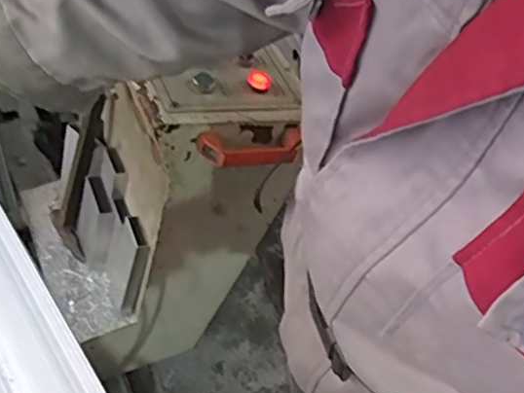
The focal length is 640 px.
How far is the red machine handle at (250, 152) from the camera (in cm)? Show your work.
Edge pixels: (198, 150), (300, 143)
True span: about 12.8 cm
Span in the image = sqrt((300 - 198)^2 + (150 - 143)^2) = 102 px
Depth = focal length * true span / span in the image = 640 * 12.8 / 102 = 80.3 cm
